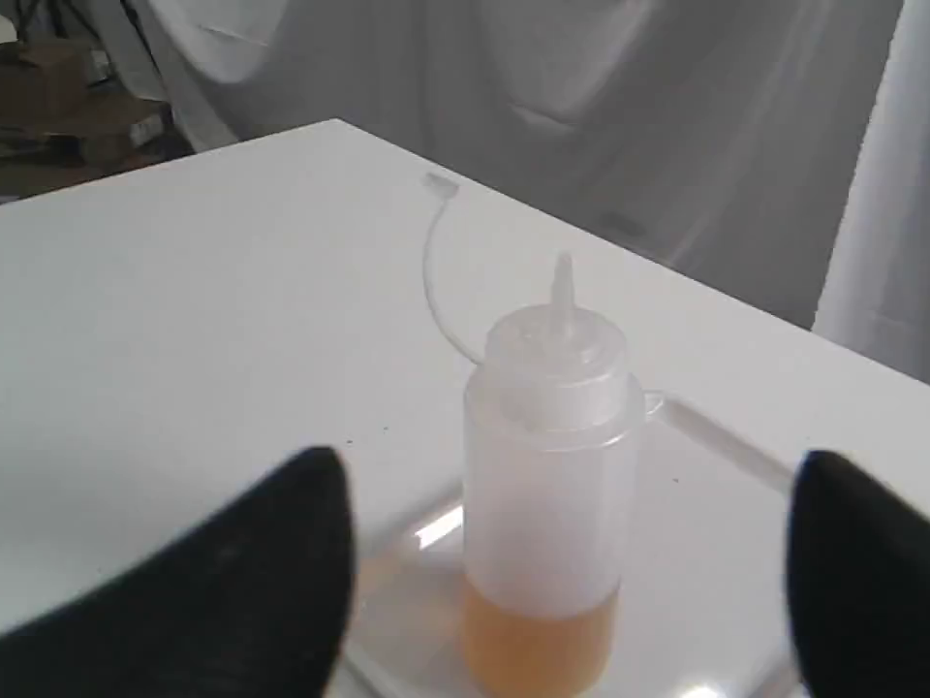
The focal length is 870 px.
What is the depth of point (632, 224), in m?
1.492
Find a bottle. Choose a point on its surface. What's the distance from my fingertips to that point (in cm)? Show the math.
Where the fingertips would meet: pixel (579, 518), depth ≈ 12.1 cm
Bottle: pixel (555, 396), depth ≈ 30.3 cm
Forward = object depth - fingertip depth = 30.3 - 12.1 = 18.2 cm
Right of the fingertips ≈ -0.5 cm
Down from the fingertips ≈ -0.3 cm
Total distance = √(forward² + right² + down²) = √(18.2² + (-0.5)² + (-0.3)²) = 18.2 cm
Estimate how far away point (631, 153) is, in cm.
145.0
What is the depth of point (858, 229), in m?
1.198
